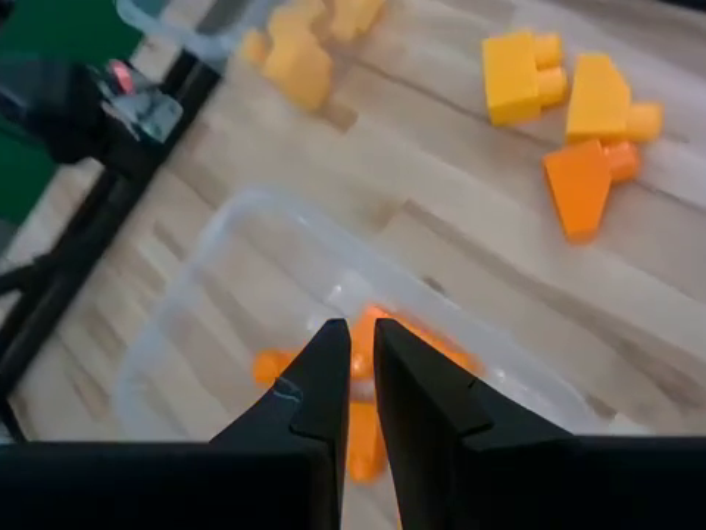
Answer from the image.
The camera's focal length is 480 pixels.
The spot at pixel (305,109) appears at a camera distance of 19.1 inches.
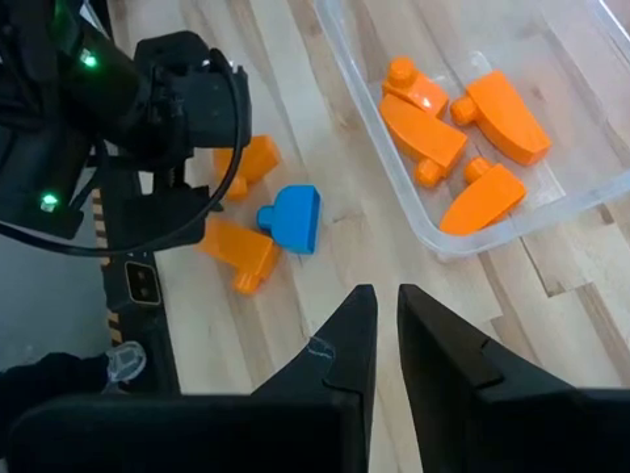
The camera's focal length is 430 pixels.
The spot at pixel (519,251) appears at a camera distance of 15.3 inches.
